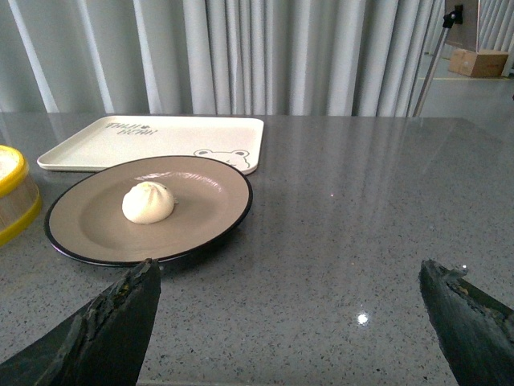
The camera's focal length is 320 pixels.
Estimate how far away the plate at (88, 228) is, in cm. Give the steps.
Real size ≈ 21.6 cm
Opposite edges: (45, 223), (252, 197)
Apparent size = √((252 − 45)² + (223 − 197)²) = 209 px
Distance = focal length × real size ÷ apparent size = 320 × 21.6 ÷ 209 = 33.1 cm
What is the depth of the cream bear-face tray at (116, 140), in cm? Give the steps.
Real size ≈ 37.7 cm
Opposite edges: (62, 142), (260, 146)
Apparent size = √((260 − 62)² + (146 − 142)²) = 198 px
Distance = focal length × real size ÷ apparent size = 320 × 37.7 ÷ 198 = 60.9 cm
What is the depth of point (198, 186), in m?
0.43
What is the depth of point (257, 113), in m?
0.81
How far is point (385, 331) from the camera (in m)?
0.27
